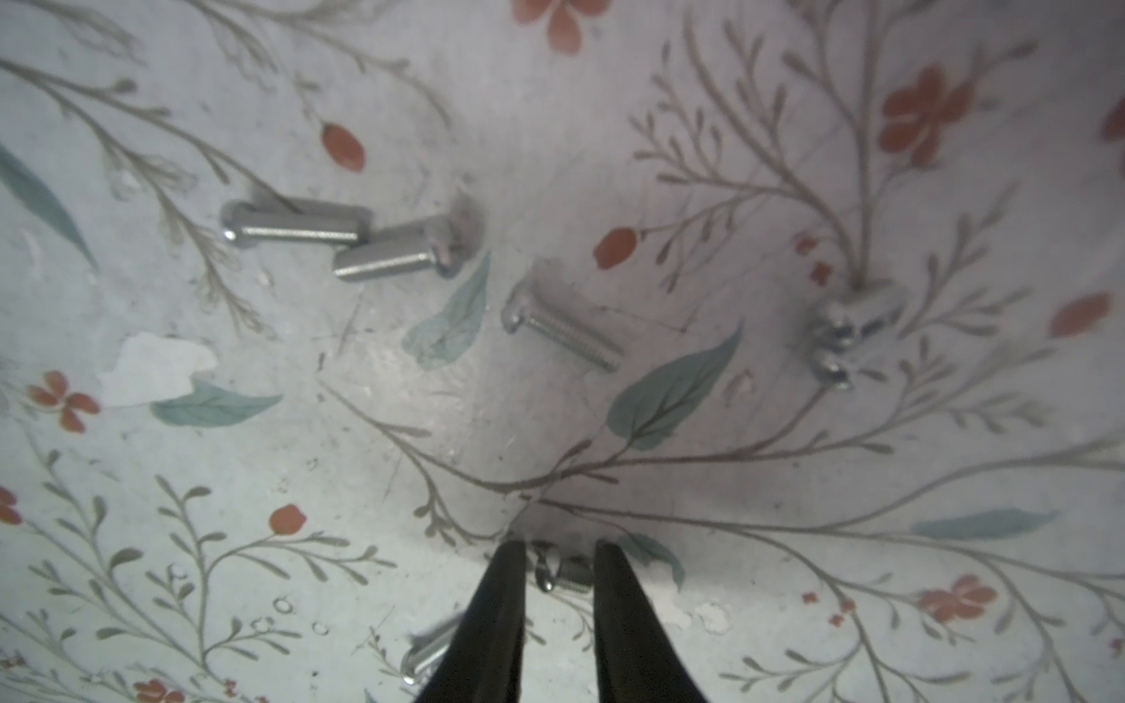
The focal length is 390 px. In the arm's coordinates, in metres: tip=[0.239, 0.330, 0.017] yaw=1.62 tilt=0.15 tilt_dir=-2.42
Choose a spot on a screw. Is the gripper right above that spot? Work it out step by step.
Screw: pixel (525, 311)
Spot straight below the gripper: (561, 552)
Offset right in the picture ≈ -0.007 m
Offset up in the picture ≈ 0.059 m
Picture right, in the arm's axes = (cos(yaw), sin(yaw)) = (cos(1.62), sin(1.62)) = (-0.049, 0.999)
Picture up, in the arm's axes = (-sin(yaw), cos(yaw)) = (-0.999, -0.049)
Move = offset right × picture right + offset up × picture up = -0.007 × (-0.049, 0.999) + 0.059 × (-0.999, -0.049) = (-0.059, -0.010) m
Goal = tip + move = (0.239, 0.330) + (-0.059, -0.010) = (0.180, 0.320) m
Length of the move = √((-0.059)² + (-0.010)²) = 0.060 m
Lined up (within 0.02 m)? 0.060 ≥ 0.02, so no
